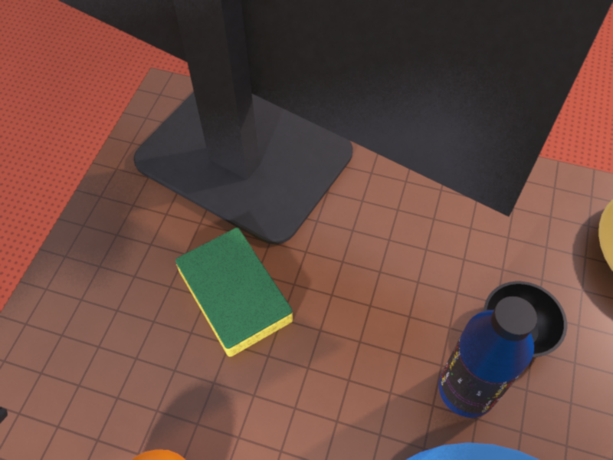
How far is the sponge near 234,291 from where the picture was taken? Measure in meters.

Roughly 0.636 meters.

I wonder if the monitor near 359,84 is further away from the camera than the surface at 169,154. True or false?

False.

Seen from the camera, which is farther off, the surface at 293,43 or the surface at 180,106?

The surface at 180,106.

